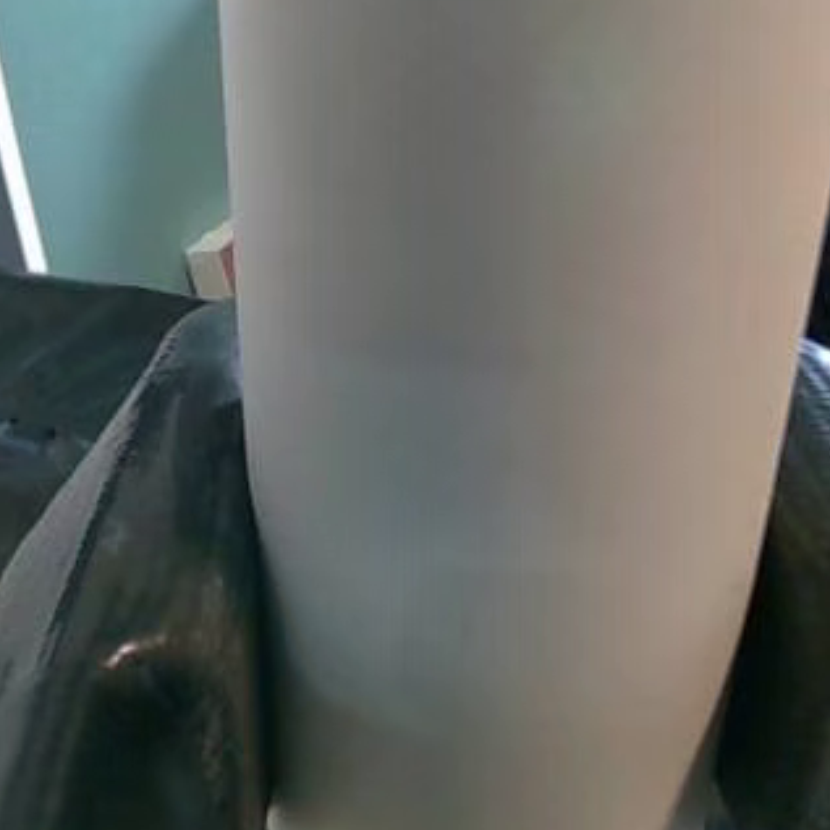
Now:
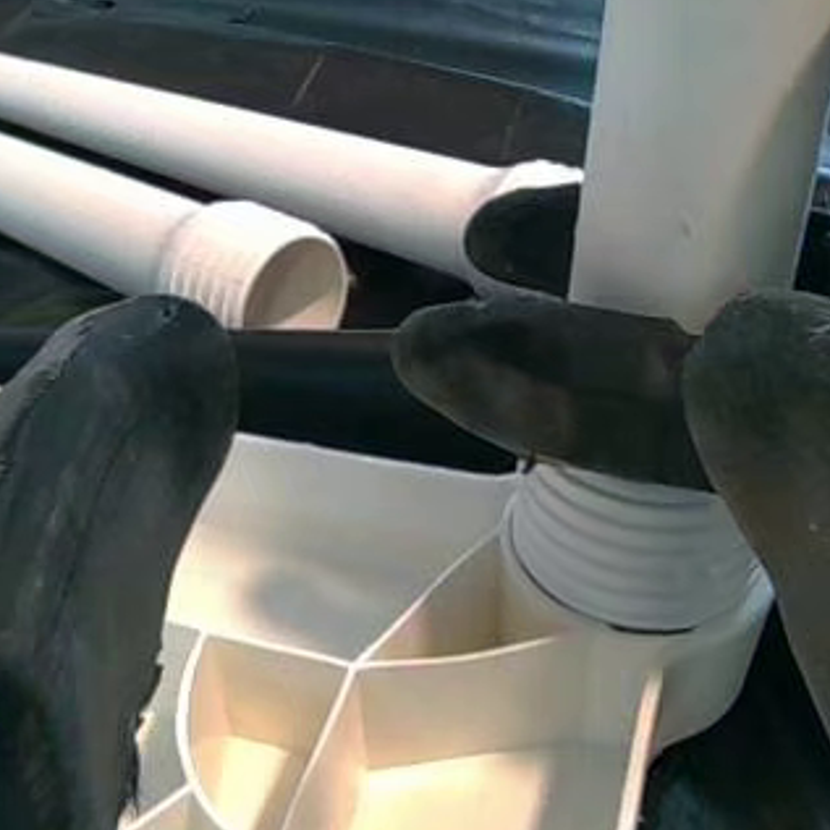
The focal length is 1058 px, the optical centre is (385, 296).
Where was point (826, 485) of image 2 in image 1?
on the gripper
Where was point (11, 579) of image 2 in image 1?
on the gripper
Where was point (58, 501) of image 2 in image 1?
on the gripper
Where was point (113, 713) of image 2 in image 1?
on the gripper
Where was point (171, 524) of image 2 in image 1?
on the gripper
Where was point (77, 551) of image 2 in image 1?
on the gripper
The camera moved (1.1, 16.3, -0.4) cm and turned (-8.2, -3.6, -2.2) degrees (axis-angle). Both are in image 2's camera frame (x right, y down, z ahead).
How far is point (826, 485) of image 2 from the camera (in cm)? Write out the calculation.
Same point in image 1: it moves with the camera, so can't triangulate
Estimated depth ≈ 7.9 cm
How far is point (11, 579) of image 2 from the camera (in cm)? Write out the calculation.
Same point in image 1: it moves with the camera, so can't triangulate
Estimated depth ≈ 6.1 cm
